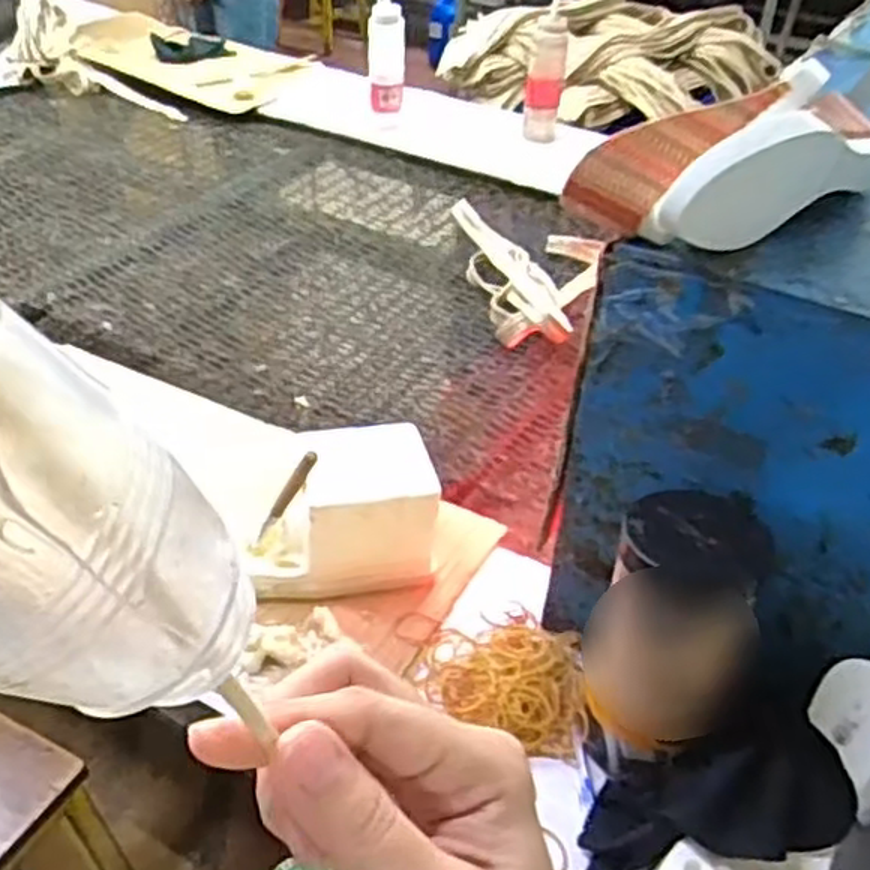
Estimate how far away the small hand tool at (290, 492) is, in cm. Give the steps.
Opposite edges: (314, 451), (256, 545)
Physical span parallel to the image plane ≈ 9.2 cm
Apparent span = √((314 - 256)² + (545 - 451)²) = 110 px
Focal length ≈ 960 px
Distance = focal length × physical span / apparent span = 960 × 9.2 / 110 = 80.3 cm
